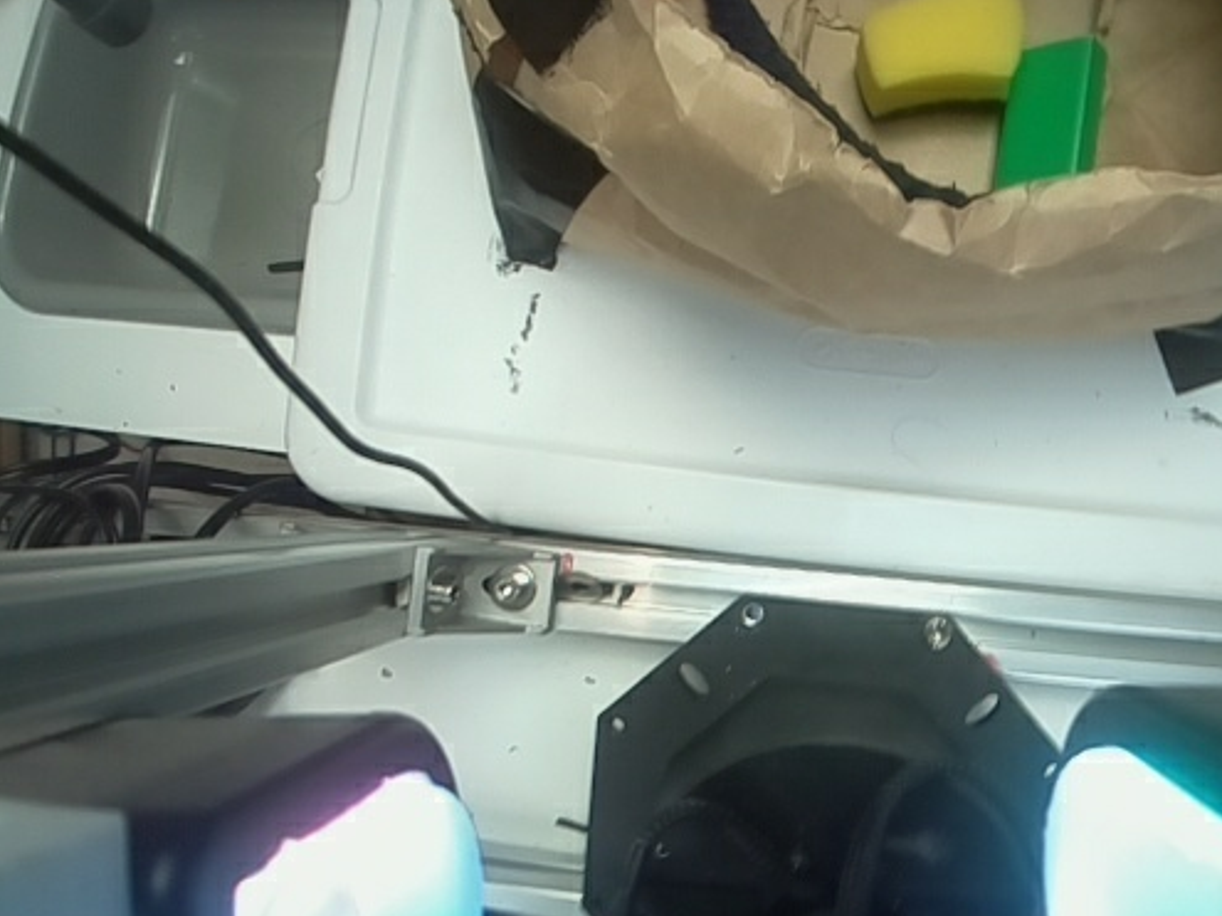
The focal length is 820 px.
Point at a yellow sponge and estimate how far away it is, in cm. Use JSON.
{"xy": [944, 45], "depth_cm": 25.5}
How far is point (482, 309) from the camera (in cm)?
28.6
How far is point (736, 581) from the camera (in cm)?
27.7
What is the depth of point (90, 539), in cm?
27.6
